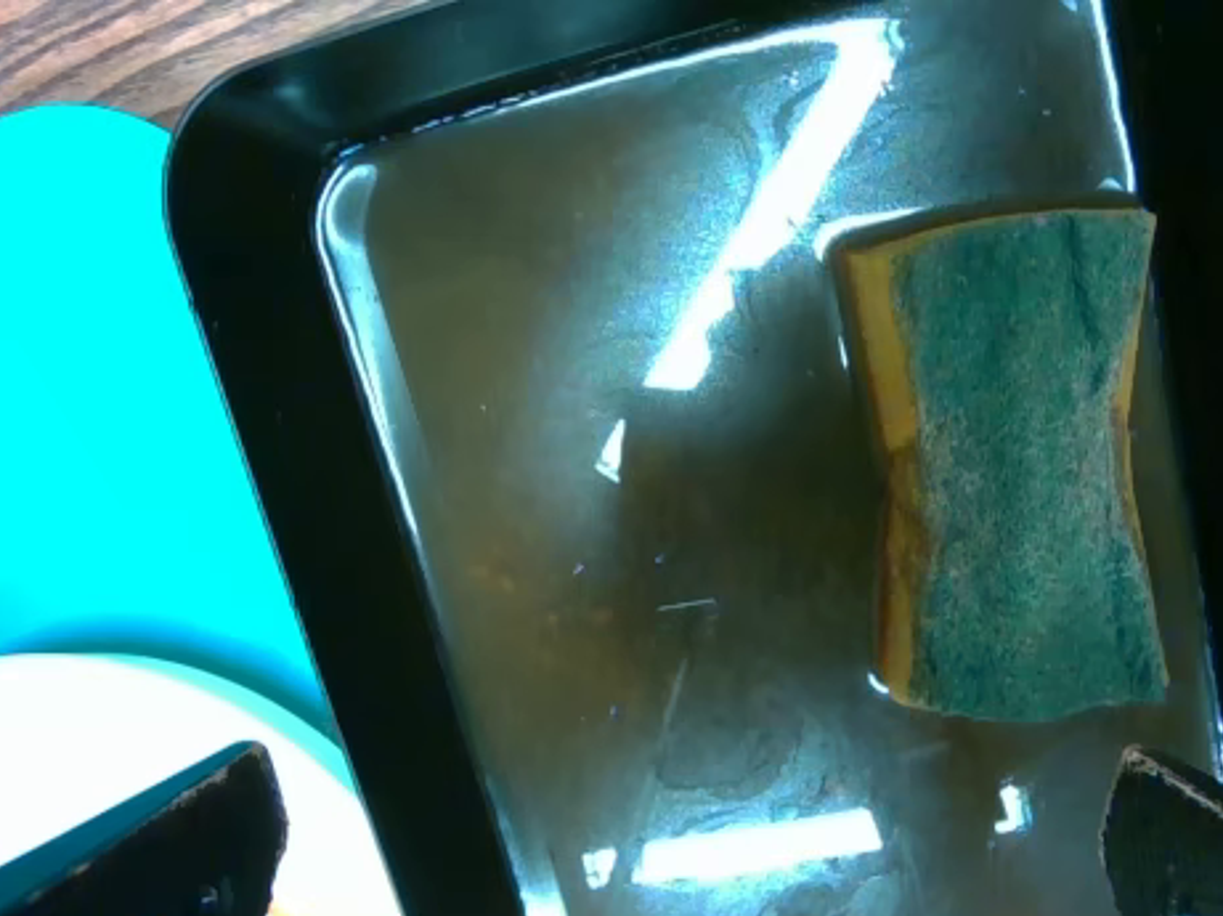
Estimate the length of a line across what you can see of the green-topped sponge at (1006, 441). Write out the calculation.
Physical size ≈ 9.6 cm
Endpoints: (986, 209), (1031, 720)
Size in pixels = √((1031 - 986)² + (720 - 209)²) = 513 px
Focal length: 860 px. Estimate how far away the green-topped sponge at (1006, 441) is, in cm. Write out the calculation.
Depth = focal length · physical size / size in pixels = 860 · 9.6 / 513 = 16.1 cm
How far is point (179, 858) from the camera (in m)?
0.08
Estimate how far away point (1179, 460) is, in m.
0.18
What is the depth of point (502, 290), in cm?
19.1
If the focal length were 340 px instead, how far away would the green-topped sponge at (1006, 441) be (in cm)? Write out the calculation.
Depth = focal length · physical size / size in pixels = 340 · 9.6 / 513 = 6.4 cm
